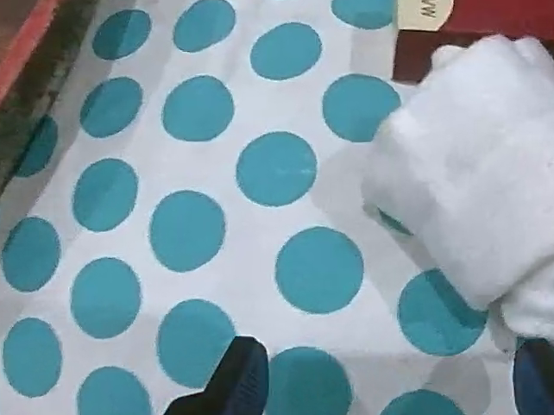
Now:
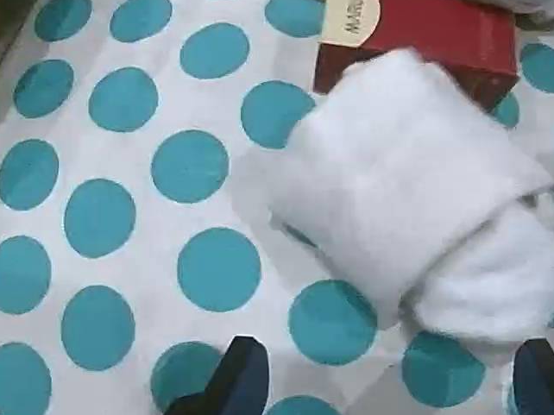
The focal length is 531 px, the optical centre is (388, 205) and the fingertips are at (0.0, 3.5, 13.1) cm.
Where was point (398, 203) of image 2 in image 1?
[501, 183]
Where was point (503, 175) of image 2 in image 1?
out of view
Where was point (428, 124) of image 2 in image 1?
[526, 99]
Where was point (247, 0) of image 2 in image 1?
out of view
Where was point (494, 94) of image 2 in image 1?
out of view
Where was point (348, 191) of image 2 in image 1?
[447, 177]
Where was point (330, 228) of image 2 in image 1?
[432, 216]
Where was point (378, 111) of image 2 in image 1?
[472, 92]
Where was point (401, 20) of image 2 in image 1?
out of view
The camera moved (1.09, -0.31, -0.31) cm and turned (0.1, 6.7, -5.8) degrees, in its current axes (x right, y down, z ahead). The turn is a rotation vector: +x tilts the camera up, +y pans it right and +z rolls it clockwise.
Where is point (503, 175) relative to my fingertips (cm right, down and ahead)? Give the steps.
Same point in image 1: out of view, so can't triangulate
Estimated depth ≈ 12.7 cm
Right of the camera = (x − centre x) × depth ÷ focal length = (503 − 388) × 12.7 ÷ 531 = 2.8 cm
Down from the camera = (y − centre y) × depth ÷ focal length = (175 − 205) × 12.7 ÷ 531 = -0.7 cm
Offset = (right, down, depth) − fingertips = (2.8, -0.7, 12.7) − (0.0, 3.5, 13.1) = (2.8, -4.2, -0.4) cm
Is that point where the fingertips would close? no
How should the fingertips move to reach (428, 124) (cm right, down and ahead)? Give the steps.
Same point in image 1: (526, 99)
Lens distortion: too large to triangulate
Estimated depth ≈ 13.2 cm
Right of the camera = (x − centre x) × depth ÷ focal length = (428 − 388) × 13.2 ÷ 531 = 1.0 cm
Down from the camera = (y − centre y) × depth ÷ focal length = (124 − 205) × 13.2 ÷ 531 = -2.0 cm
Offset = (right, down, depth) − fingertips = (1.0, -2.0, 13.2) − (0.0, 3.5, 13.1) = (1.0, -5.5, 0.1) cm
Is that point where the fingertips would close? no
